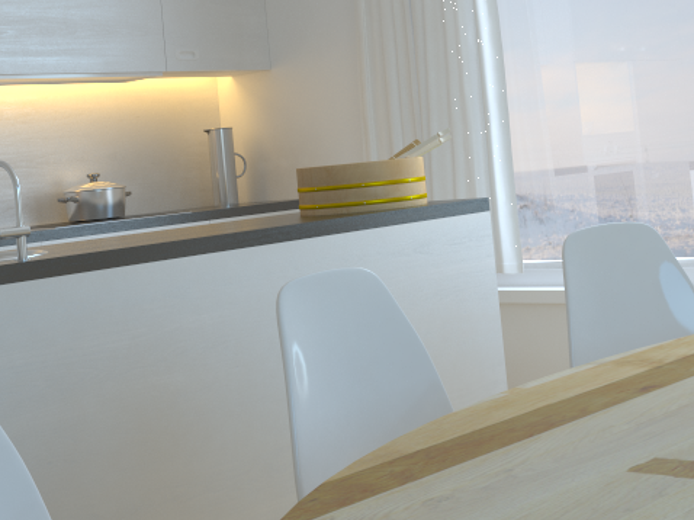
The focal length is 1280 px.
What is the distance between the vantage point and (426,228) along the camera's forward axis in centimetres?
357

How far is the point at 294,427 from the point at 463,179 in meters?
2.97

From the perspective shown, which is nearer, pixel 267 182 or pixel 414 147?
pixel 414 147

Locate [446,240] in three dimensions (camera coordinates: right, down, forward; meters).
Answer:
(0.28, -0.06, 3.63)

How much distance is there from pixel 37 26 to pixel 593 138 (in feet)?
7.21

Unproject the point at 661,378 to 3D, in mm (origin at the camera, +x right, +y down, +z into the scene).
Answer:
(467, 174, 1939)

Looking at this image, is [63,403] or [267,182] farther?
[267,182]

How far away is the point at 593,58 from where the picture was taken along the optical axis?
476 cm

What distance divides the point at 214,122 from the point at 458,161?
5.14 ft

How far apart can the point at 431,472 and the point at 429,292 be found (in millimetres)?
2069

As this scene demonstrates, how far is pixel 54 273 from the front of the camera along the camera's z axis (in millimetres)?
2727

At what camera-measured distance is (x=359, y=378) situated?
2329 mm

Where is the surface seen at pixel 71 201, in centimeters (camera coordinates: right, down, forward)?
(-113, -24, 532)

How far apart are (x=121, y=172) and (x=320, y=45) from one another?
1049 mm

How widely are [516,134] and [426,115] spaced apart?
37 cm

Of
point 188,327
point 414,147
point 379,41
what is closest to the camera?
point 188,327

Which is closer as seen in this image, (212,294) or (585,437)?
(585,437)

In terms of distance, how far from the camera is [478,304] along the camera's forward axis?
3725 millimetres

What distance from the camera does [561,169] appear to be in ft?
16.2

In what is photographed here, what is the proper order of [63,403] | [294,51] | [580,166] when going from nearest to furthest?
[63,403] → [580,166] → [294,51]

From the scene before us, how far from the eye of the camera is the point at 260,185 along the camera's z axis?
19.7ft

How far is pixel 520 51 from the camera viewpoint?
16.4 ft

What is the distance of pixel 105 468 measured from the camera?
282cm
